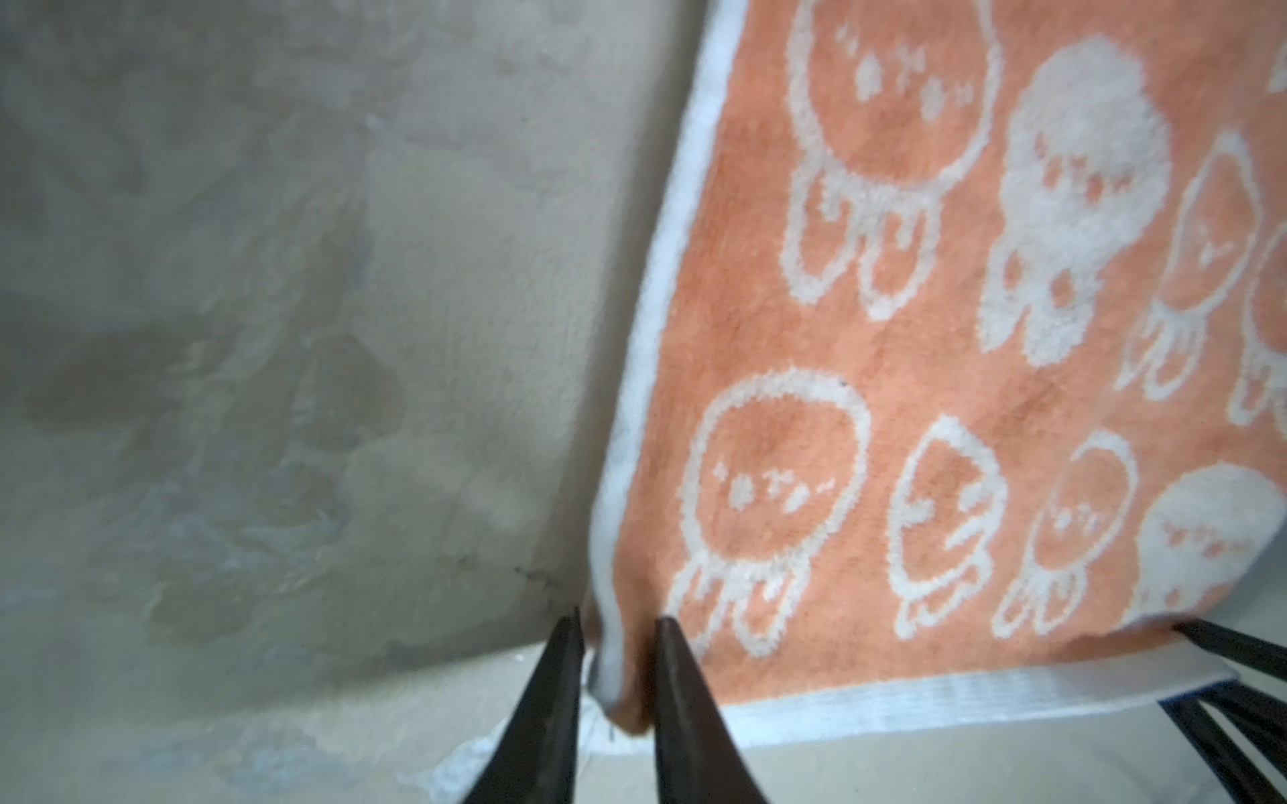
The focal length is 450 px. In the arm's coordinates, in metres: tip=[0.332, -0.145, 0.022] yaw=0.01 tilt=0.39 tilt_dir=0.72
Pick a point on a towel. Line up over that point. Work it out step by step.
Towel: pixel (945, 467)
Where the gripper would land: (615, 648)
Offset right in the image ≈ 0.087 m
Offset up in the image ≈ 0.027 m
Image right, in the arm's axes = (cos(yaw), sin(yaw)) = (cos(0.01), sin(0.01)) = (1.000, 0.010)
Image up, in the arm's axes = (-sin(yaw), cos(yaw)) = (-0.010, 1.000)
Move = offset right * image right + offset up * image up = 0.087 * (1.000, 0.010) + 0.027 * (-0.010, 1.000) = (0.087, 0.028) m
Target = tip + move = (0.332, -0.145) + (0.087, 0.028) = (0.419, -0.117) m
Length of the move = sqrt(0.087^2 + 0.028^2) = 0.091 m
Lined up before moving (within 0.02 m)? 0.091 >= 0.02, so no
